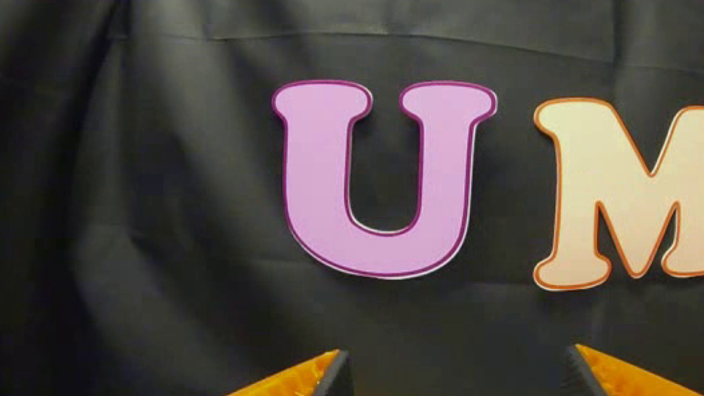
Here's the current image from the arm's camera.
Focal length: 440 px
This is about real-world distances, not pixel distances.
> I'm wondering how far pixel <287, 201> is from pixel <204, 36>.
34 centimetres
> Camera distance of pixel <287, 201>?
61 centimetres
> Quick sanity check: pixel <403, 253> more than 20 centimetres out from the camera? Write 1 for yes and 0 for no.
1
> Give me the range from the camera to pixel <681, 286>.
48 centimetres
> Does pixel <624, 171> sit beyond the 20 centimetres mark from the camera? Write 1 for yes and 0 for no.
1
> distance pixel <624, 171> and pixel <133, 158>
79 centimetres
> distance from camera to pixel <189, 339>?
67 centimetres
> Can you tell how far pixel <133, 158> is from the camera?
68 centimetres
